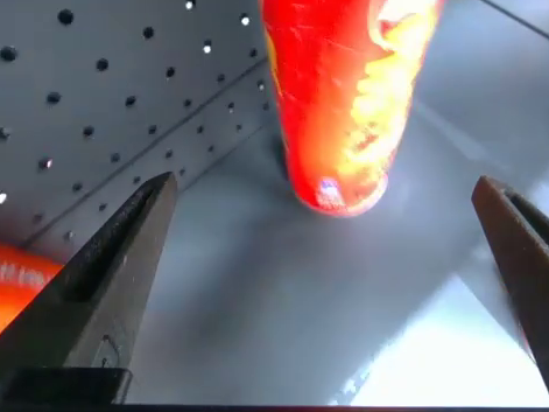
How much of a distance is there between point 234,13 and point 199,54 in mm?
27

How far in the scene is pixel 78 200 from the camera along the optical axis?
20.5 cm

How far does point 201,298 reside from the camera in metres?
0.234

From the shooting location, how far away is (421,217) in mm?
239

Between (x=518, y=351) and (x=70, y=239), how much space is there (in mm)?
257

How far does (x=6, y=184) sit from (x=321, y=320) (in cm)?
17.0

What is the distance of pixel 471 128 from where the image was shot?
0.851ft

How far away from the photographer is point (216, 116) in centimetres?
23.6

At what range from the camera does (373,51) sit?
0.119 meters

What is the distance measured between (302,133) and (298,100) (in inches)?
0.90

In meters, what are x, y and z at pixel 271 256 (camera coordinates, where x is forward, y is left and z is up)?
(0.240, 0.002, -0.031)

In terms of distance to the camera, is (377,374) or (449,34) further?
(449,34)

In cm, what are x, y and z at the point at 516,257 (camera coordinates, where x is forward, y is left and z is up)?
(9.5, -6.3, -1.3)

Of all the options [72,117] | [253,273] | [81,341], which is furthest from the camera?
[253,273]

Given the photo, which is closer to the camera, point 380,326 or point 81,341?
point 81,341

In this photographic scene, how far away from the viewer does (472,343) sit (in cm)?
20.6

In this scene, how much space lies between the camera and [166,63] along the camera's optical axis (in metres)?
0.185

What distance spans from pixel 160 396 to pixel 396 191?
18.8cm

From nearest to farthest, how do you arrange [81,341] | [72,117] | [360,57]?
[81,341], [360,57], [72,117]

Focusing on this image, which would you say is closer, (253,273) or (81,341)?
(81,341)

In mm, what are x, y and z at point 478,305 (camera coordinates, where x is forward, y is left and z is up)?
(214, -119, -57)

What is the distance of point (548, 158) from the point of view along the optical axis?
244mm

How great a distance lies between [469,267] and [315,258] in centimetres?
9.3
